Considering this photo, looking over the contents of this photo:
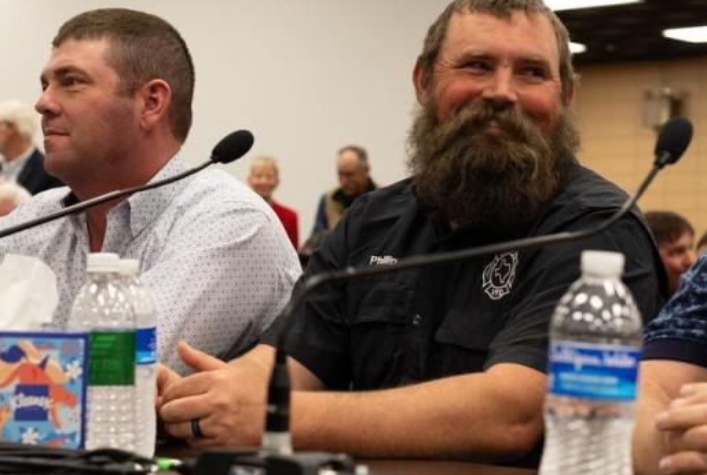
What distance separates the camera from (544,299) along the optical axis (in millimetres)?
2146

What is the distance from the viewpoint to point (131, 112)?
9.32ft

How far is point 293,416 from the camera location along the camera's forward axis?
2.03 metres

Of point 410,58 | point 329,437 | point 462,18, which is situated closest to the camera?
point 329,437

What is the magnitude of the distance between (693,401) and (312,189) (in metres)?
5.58

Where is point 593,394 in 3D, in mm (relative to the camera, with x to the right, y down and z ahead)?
(200, 130, 1297)

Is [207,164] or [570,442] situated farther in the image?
[207,164]

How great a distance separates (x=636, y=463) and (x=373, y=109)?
5295 millimetres

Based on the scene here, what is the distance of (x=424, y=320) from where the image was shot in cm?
234

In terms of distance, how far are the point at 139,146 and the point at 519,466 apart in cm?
104

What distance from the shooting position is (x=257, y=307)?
101 inches

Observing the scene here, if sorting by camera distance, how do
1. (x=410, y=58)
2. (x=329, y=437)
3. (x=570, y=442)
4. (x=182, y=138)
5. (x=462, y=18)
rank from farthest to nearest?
(x=410, y=58) > (x=182, y=138) > (x=462, y=18) > (x=329, y=437) > (x=570, y=442)

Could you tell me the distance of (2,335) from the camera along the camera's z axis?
1603mm

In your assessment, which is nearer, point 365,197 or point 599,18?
point 365,197

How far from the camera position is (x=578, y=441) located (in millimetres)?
1333

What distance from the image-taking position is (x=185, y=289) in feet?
8.10

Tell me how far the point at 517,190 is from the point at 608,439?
102 centimetres

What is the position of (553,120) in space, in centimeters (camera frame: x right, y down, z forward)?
(31, -18, 244)

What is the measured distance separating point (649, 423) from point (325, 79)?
17.6 ft

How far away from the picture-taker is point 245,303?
8.36 feet

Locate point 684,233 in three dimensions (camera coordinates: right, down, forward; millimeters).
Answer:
(1177, -15, 5562)

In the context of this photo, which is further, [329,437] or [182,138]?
[182,138]

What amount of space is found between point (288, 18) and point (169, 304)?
16.0 feet
